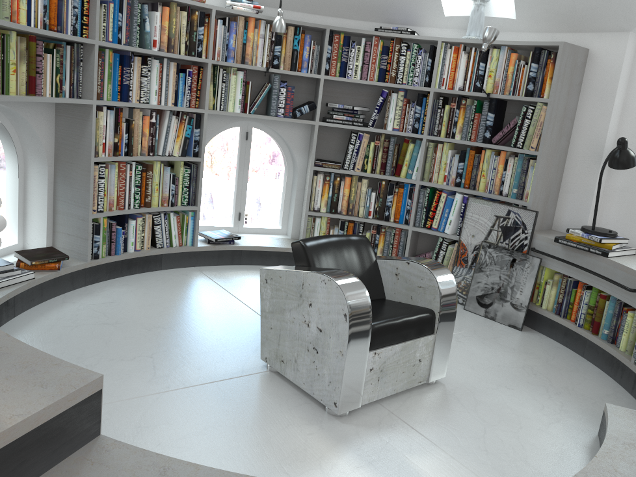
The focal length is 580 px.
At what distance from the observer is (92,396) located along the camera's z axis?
4.88 ft

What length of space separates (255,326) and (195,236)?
1.29 metres

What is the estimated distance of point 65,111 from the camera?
12.7ft

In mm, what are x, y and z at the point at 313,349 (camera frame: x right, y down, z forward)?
(-20, 539, 2820)

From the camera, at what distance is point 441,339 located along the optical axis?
312cm

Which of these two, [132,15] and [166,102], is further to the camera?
[166,102]

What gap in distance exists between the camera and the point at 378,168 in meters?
4.92

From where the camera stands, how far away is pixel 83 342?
10.5 feet

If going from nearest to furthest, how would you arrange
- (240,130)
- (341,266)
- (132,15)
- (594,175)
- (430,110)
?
(341,266), (132,15), (594,175), (430,110), (240,130)

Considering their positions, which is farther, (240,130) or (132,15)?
(240,130)

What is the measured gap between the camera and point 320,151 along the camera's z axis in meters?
5.17

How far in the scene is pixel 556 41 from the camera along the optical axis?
435cm

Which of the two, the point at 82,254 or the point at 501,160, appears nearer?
the point at 82,254

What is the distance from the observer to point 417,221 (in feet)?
16.0

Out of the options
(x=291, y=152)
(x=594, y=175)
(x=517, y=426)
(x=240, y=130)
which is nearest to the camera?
(x=517, y=426)

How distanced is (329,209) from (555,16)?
2302 mm

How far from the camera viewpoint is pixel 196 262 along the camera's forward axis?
4.76 meters

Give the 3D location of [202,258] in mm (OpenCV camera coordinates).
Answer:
(-956, 164, 4786)

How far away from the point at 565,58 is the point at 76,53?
330 centimetres

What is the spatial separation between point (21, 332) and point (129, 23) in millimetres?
2131

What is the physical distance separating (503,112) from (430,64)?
0.69m

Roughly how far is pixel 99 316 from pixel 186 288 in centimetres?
77

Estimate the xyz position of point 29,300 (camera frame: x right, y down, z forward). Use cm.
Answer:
(-176, 38, 354)
